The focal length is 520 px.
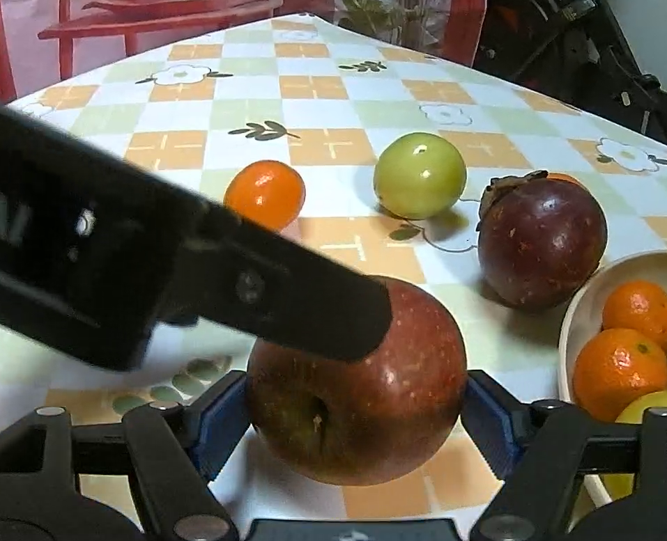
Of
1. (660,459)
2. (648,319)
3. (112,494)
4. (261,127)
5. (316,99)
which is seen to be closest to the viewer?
(660,459)

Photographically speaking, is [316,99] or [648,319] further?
[316,99]

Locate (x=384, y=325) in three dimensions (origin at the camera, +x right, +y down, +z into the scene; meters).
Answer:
(0.011, 0.012, 0.116)

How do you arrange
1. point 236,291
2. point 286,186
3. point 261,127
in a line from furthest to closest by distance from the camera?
point 261,127
point 286,186
point 236,291

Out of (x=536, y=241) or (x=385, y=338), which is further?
(x=536, y=241)

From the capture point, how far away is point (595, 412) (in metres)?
0.164

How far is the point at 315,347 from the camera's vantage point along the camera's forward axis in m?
0.106

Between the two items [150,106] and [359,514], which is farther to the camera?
[150,106]

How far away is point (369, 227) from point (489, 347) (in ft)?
0.312

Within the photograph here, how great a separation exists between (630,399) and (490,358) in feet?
0.212

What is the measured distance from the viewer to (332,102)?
39.9 centimetres

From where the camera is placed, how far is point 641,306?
0.187 m

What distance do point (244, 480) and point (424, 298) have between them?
3.43 inches

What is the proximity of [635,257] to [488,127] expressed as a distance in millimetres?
197

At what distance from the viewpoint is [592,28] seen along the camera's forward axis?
0.960 metres

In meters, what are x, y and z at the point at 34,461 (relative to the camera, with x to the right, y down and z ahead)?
(-0.051, 0.033, 0.073)

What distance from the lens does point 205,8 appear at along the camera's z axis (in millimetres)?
862

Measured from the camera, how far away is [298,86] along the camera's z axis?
0.422 meters

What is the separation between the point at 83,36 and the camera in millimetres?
791

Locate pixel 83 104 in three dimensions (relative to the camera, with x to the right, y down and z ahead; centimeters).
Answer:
(-21.3, -13.9, 38.9)

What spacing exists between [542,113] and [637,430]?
1.320 ft

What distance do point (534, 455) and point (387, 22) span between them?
3.655ft

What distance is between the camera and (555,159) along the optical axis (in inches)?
13.80
